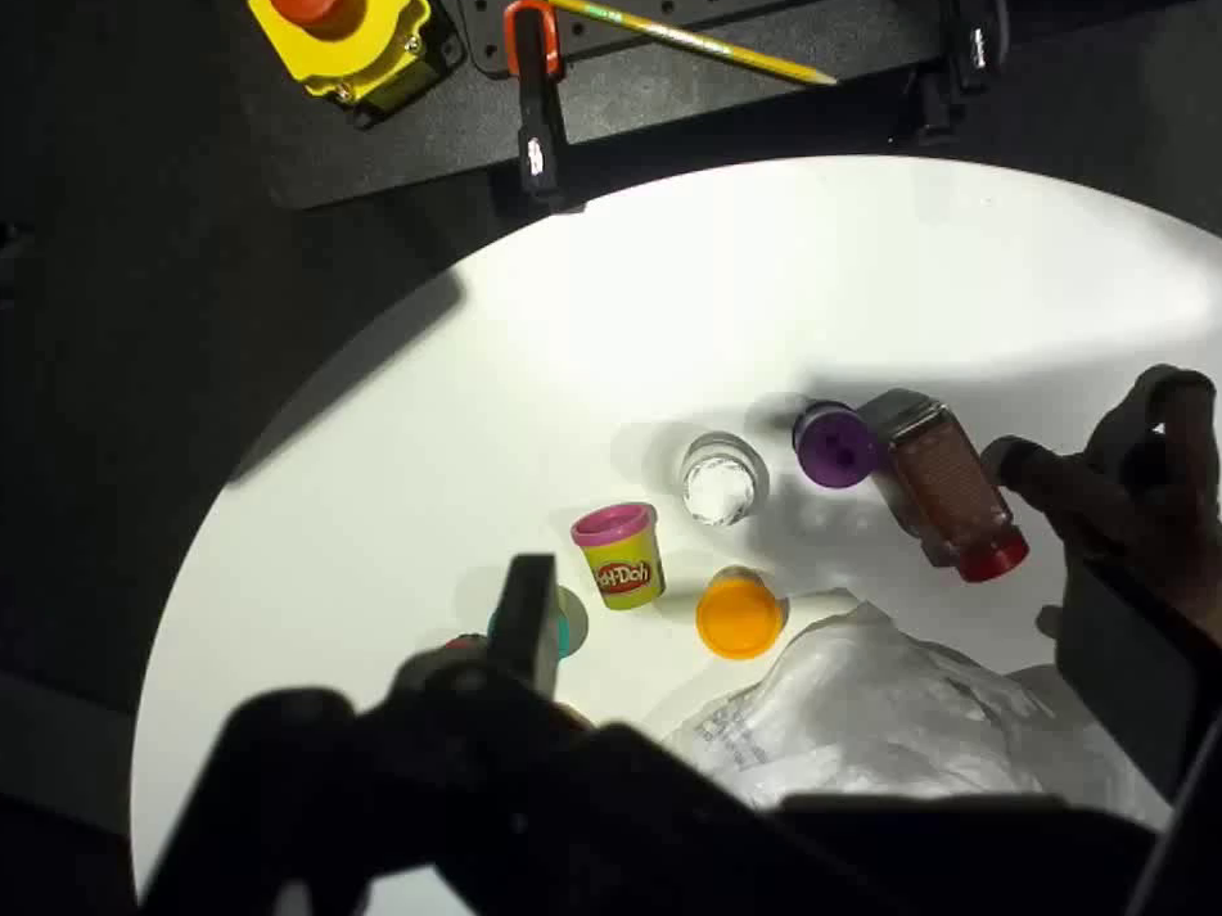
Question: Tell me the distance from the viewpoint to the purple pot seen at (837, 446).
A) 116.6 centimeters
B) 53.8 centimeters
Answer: B)

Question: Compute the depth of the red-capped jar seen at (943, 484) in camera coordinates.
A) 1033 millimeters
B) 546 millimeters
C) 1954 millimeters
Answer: B)

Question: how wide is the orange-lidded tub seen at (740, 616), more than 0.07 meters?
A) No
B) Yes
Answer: A)

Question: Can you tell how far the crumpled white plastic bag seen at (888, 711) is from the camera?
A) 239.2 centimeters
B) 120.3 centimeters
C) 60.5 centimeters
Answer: C)

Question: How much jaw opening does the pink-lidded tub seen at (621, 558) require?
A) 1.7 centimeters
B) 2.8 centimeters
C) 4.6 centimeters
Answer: C)

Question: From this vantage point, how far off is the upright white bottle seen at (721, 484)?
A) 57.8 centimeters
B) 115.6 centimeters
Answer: A)

